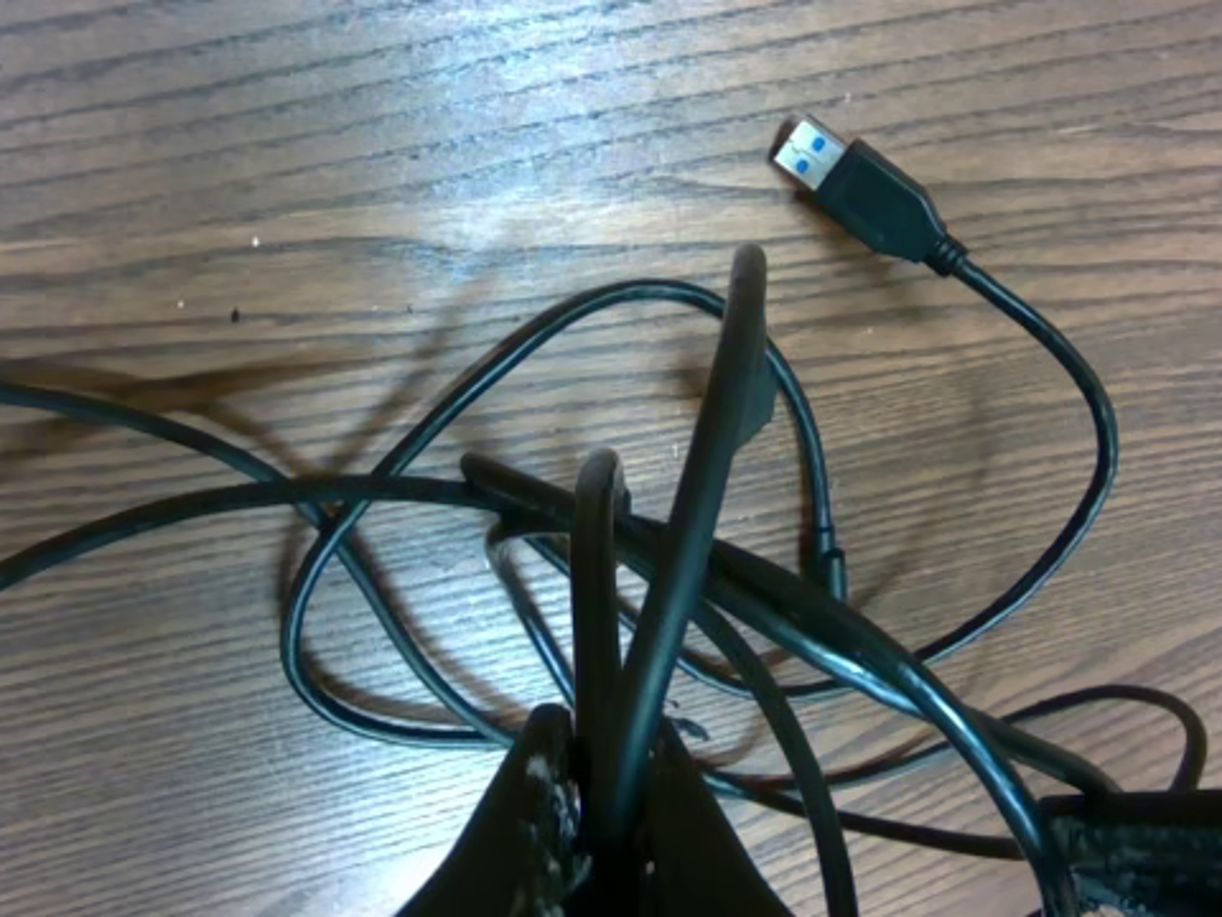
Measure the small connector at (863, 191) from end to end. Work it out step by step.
Real size ≈ 5.1 cm
Edges: (783, 127), (954, 264)
Size in the image = √((954 - 783)² + (264 - 127)²) = 219 px
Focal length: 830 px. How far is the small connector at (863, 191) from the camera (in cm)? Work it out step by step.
Distance from the camera = focal length · real size / size in the image = 830 · 5.1 / 219 = 19.3 cm
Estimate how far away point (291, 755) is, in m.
0.200
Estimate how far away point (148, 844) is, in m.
0.196
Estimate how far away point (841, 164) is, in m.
0.186
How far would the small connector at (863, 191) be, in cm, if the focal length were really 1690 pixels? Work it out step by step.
Distance from the camera = focal length · real size / size in the image = 1690 · 5.1 / 219 = 39.4 cm
